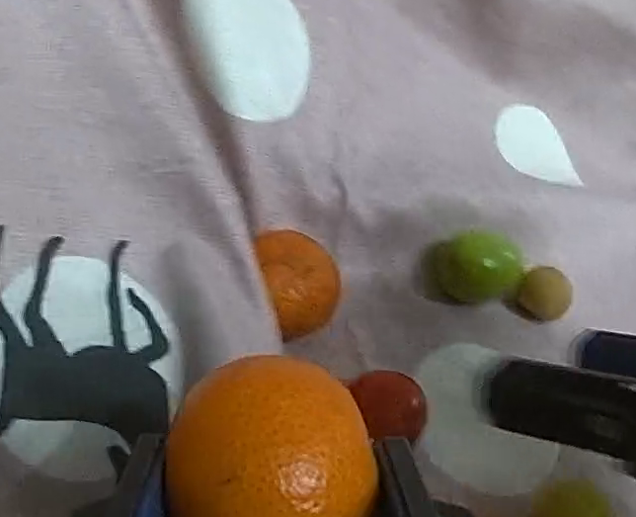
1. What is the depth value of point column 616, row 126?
381 millimetres or so.
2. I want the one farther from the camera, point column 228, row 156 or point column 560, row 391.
Point column 228, row 156.
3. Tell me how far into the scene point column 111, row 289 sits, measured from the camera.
Estimated at 190 millimetres.
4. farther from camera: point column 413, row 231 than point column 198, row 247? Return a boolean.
true
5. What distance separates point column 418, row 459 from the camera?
Depth: 211 millimetres.
